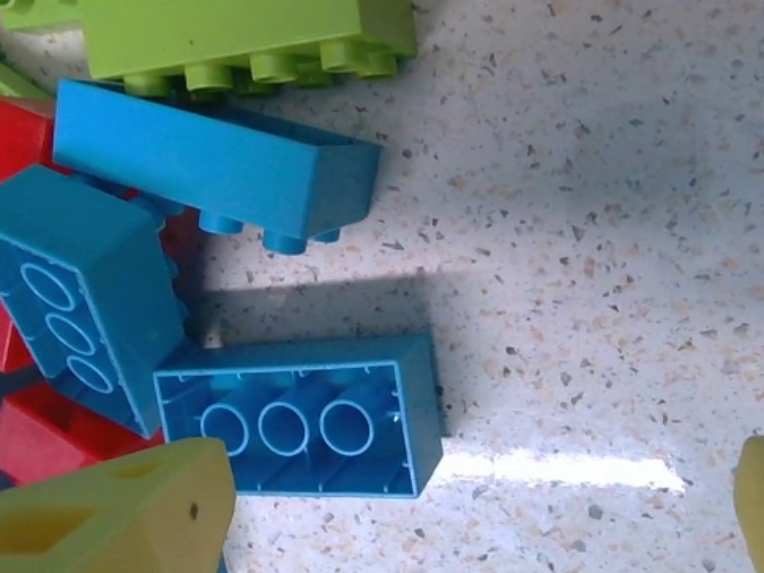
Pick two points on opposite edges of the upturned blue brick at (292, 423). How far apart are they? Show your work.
Actual span ≈ 6.7 cm
Opposite edges: (163, 432), (440, 413)
Span in the image = √((440 - 163)² + (432 - 413)²) = 278 px
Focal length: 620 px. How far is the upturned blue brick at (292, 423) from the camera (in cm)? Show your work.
Distance = focal length · actual span / span in the image = 620 · 6.7 / 278 = 14.9 cm
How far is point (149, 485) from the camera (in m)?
0.074
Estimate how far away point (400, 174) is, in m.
0.149
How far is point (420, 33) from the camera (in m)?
0.144
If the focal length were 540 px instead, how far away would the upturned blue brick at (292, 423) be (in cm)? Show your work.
Distance = focal length · actual span / span in the image = 540 · 6.7 / 278 = 13.0 cm
